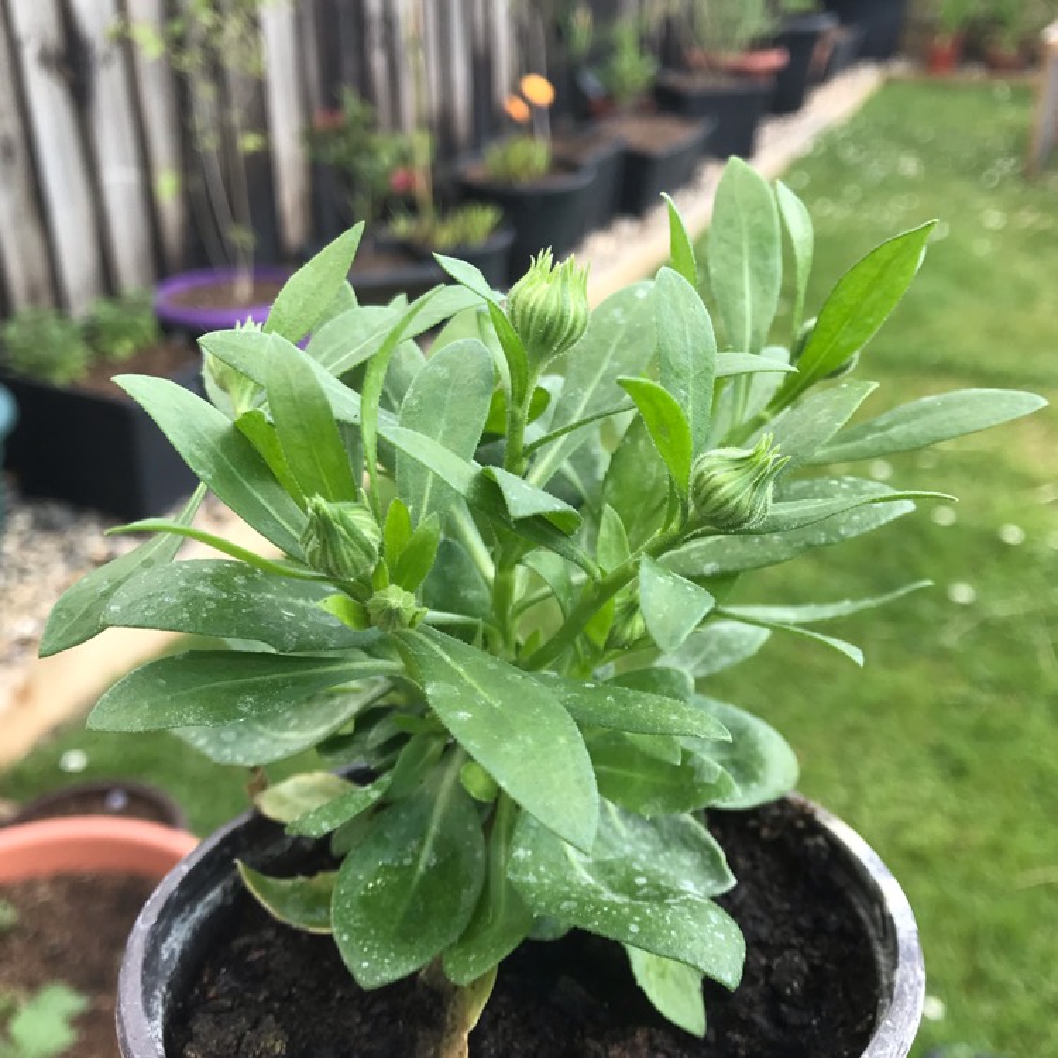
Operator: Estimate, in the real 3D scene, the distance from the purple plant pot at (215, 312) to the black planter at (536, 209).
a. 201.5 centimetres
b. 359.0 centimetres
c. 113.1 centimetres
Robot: c
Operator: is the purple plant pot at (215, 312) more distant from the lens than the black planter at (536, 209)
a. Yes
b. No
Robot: b
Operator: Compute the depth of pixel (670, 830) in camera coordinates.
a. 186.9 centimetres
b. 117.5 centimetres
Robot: a
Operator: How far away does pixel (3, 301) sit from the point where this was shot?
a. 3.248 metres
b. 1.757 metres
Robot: a
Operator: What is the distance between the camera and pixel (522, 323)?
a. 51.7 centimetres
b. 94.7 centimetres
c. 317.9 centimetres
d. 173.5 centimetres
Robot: d
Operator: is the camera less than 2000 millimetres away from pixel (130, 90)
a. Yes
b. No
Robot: b
